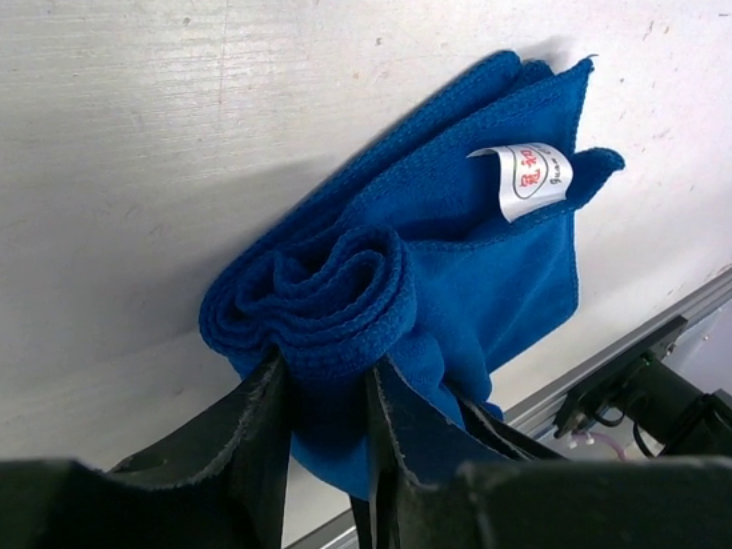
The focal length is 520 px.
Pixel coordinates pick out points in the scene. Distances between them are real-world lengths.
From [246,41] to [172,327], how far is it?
79 mm

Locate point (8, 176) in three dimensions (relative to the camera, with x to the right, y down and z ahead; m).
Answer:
(-0.069, -0.019, 0.098)

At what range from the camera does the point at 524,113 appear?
163 millimetres

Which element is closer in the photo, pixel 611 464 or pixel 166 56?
pixel 611 464

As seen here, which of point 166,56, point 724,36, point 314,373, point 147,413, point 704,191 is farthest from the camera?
point 704,191

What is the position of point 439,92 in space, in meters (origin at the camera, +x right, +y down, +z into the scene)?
(0.022, -0.054, 0.153)

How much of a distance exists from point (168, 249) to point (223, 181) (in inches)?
0.87

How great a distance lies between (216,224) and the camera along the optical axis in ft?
0.438

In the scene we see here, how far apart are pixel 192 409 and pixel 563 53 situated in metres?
0.175

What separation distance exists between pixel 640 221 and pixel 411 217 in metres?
0.227

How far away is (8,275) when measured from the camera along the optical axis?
4.28 inches

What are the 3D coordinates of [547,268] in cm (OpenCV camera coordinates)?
(8.0, -0.3, 23.0)

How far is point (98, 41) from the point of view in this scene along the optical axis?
0.307 feet

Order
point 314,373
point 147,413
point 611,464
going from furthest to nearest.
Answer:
point 147,413, point 314,373, point 611,464

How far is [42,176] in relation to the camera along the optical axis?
0.333 ft

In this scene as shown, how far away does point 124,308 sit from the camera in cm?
13.2

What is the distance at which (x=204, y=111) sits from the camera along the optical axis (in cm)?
11.4

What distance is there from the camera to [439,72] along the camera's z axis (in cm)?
14.9

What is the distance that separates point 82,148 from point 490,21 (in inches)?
4.52

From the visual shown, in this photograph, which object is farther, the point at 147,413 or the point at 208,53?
the point at 147,413

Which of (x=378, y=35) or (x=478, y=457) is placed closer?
(x=478, y=457)

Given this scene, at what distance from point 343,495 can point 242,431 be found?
0.747 ft

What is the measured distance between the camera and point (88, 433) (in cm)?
14.9
